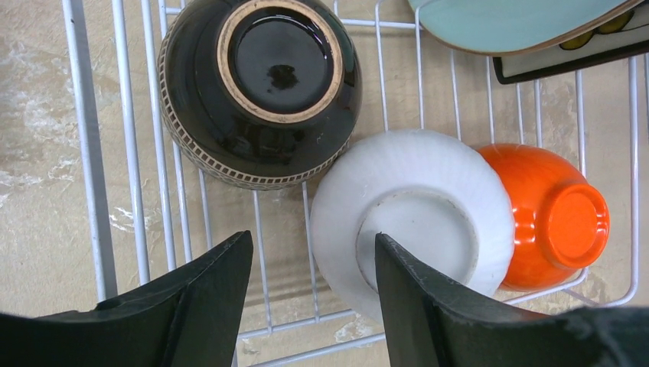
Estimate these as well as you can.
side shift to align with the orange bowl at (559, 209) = 145 mm to the right
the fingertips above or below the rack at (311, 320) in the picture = above
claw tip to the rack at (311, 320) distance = 111 mm
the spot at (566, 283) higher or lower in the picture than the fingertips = lower
